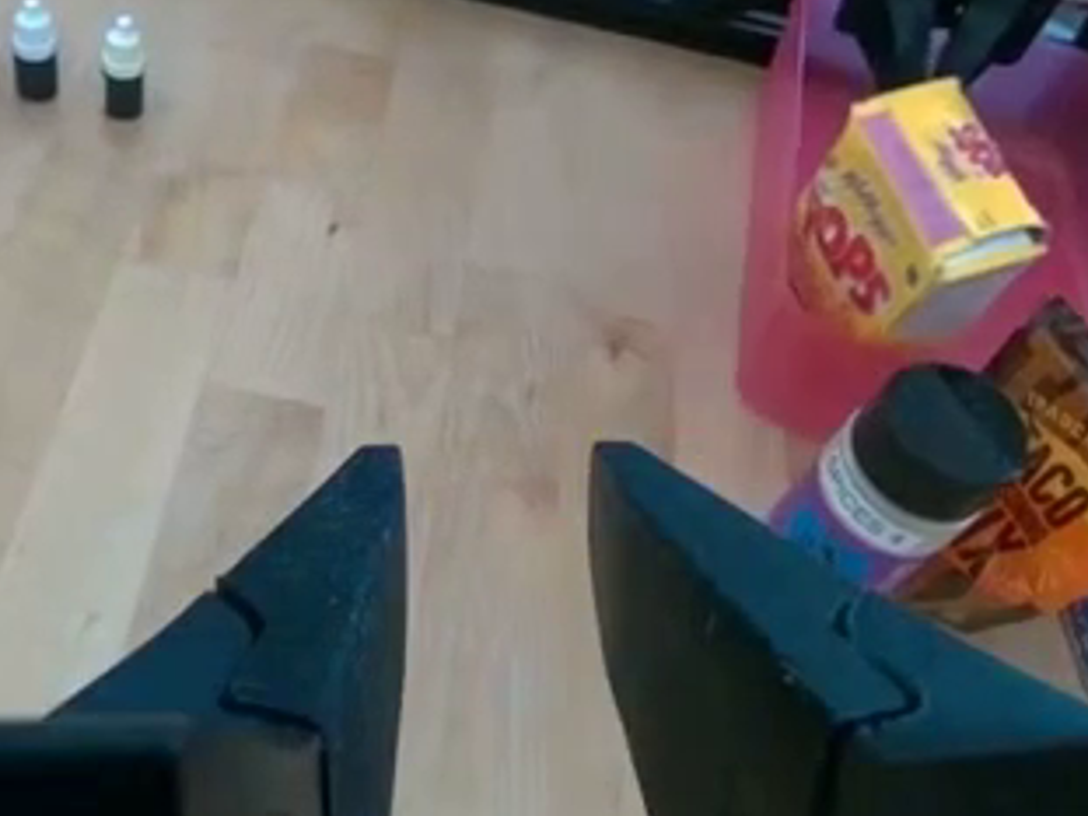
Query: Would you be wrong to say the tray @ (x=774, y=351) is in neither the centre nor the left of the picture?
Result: no
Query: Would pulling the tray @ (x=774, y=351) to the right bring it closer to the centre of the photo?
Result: no
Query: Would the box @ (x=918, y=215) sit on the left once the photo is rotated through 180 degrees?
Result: yes
